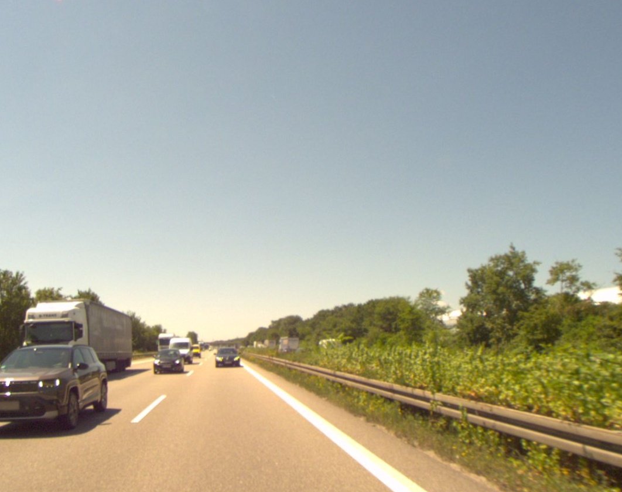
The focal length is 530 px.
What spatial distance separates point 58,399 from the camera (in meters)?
8.66

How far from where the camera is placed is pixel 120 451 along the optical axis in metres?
7.54

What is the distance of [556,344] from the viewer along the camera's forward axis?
149 ft

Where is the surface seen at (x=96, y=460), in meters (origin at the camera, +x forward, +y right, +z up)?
(7.00, -3.14, -3.09)

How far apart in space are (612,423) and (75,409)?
8.49 m

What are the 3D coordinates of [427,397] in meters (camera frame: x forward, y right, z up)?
(8.83, 1.83, -2.48)

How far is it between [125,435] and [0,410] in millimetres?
2268

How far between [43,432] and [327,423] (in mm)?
5737

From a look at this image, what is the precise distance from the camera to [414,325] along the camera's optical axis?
74.0m

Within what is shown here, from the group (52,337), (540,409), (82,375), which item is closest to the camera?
(540,409)

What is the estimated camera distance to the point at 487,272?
5600 centimetres

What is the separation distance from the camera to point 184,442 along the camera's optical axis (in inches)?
332

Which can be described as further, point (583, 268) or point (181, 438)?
point (583, 268)

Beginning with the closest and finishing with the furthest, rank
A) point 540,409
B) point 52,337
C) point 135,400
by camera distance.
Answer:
point 540,409 → point 135,400 → point 52,337

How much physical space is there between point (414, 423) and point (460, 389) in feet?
6.82

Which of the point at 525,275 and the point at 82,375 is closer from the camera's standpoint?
the point at 82,375

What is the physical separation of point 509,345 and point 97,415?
1777 inches

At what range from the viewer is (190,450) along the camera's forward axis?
781 centimetres

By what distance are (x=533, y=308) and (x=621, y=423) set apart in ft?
150

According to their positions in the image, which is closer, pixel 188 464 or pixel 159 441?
pixel 188 464

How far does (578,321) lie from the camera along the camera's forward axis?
4602cm

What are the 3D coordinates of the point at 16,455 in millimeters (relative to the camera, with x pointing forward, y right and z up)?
(7296, -4619, -3216)

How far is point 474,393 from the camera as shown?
7.24 m
